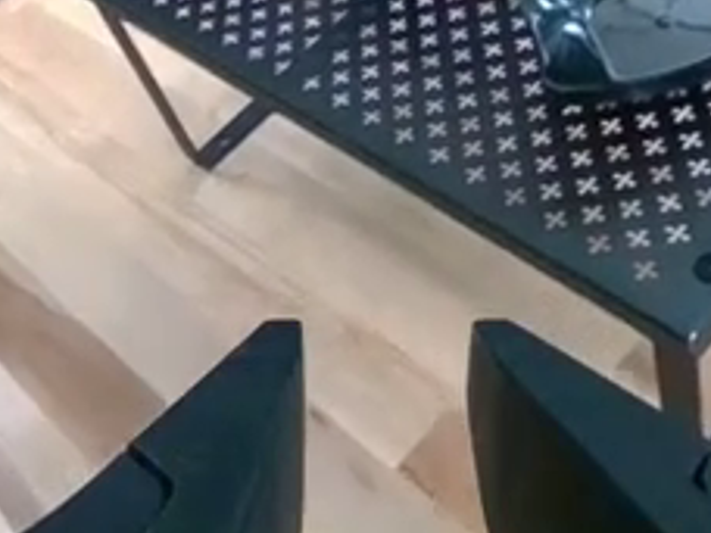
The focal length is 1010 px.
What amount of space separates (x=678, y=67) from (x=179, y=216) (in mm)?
307

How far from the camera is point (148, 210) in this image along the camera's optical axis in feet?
1.80

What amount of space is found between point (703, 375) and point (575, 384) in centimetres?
35.7

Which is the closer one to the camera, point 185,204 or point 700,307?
point 700,307

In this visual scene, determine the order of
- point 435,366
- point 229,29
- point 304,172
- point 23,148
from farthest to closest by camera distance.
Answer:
point 23,148
point 304,172
point 435,366
point 229,29

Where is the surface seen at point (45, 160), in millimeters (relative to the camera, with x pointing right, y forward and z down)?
(-186, 591, -63)

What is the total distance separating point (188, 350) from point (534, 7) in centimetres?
25.0

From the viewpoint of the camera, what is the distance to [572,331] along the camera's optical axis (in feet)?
1.47

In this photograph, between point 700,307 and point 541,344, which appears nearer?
point 541,344

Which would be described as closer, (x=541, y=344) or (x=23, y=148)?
(x=541, y=344)

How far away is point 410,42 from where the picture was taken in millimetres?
376

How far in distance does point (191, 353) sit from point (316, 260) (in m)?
0.08

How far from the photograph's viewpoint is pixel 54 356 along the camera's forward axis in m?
0.51

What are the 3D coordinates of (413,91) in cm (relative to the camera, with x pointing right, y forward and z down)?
(2.0, 36.1, -6.3)

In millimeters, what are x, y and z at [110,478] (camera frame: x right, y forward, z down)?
(-17, 70, 15)

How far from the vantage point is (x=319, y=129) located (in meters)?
0.37

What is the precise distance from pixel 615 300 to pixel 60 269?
1.106ft

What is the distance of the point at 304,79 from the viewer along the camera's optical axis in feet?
1.24

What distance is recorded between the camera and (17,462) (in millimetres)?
480

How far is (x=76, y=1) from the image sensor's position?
0.67 m

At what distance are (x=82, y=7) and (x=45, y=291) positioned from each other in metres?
0.23

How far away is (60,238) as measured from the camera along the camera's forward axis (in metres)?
0.55

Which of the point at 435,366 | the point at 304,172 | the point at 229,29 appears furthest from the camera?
the point at 304,172
